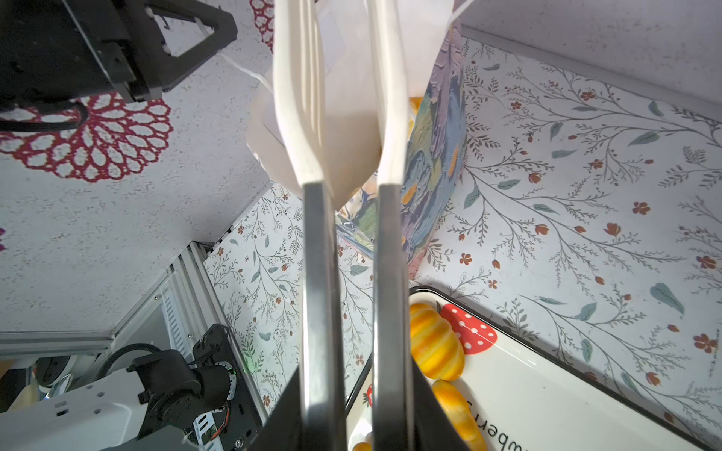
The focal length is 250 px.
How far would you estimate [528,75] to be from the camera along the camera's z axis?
427mm

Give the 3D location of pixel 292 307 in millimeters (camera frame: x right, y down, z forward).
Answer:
(-116, 147, 448)

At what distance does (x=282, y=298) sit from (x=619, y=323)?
46.9 centimetres

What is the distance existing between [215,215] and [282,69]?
0.621m

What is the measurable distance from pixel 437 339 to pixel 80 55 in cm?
38.0

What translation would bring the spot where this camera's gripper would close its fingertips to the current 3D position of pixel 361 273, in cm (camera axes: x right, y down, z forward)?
(0.6, 3.4, 32.6)

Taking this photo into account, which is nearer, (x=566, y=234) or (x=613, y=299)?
(x=613, y=299)

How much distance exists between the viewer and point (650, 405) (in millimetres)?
257

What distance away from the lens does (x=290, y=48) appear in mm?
79

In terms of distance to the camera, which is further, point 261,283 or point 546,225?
point 261,283

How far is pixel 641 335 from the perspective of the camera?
0.907 ft

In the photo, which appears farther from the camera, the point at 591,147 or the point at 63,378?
the point at 63,378

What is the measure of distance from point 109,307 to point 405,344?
78.3cm

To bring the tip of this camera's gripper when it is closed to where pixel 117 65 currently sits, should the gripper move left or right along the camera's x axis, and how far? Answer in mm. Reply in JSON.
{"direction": "left", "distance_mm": 145}

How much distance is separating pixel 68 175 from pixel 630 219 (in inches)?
31.65

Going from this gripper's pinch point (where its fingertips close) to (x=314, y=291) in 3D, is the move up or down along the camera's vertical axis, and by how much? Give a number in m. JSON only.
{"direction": "up", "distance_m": 0.033}

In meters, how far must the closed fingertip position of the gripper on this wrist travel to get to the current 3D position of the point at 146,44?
0.234

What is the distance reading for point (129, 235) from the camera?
508mm

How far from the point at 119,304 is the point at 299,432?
76.0cm

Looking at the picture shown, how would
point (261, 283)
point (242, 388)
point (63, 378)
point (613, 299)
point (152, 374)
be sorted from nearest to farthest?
point (613, 299) < point (152, 374) < point (242, 388) < point (261, 283) < point (63, 378)

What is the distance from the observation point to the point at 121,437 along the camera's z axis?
11.22 inches

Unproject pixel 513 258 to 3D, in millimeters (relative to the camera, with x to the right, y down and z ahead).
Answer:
(213, 50, 346)

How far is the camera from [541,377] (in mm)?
292

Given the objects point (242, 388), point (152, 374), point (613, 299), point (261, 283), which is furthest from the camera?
point (261, 283)

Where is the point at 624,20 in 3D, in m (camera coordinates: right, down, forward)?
(0.369, -0.258, 0.350)

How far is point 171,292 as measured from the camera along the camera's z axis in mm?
571

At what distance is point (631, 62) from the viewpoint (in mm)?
372
